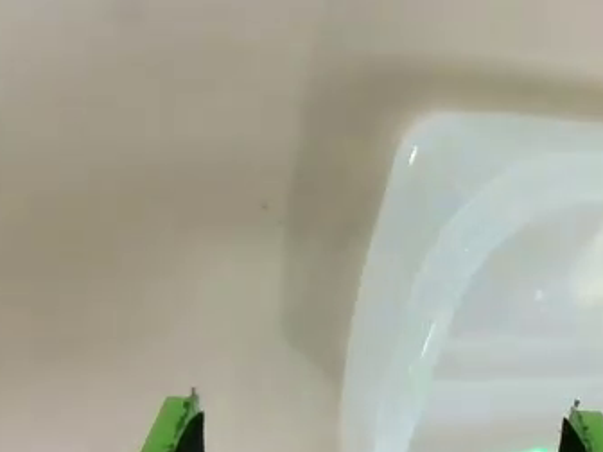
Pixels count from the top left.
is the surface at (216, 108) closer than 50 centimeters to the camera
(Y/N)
Y
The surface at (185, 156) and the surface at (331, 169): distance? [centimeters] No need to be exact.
5
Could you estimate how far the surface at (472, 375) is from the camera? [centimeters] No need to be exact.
31
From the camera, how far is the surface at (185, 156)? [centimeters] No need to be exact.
23
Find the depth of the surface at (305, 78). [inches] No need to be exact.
9
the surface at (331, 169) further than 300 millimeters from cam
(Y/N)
N
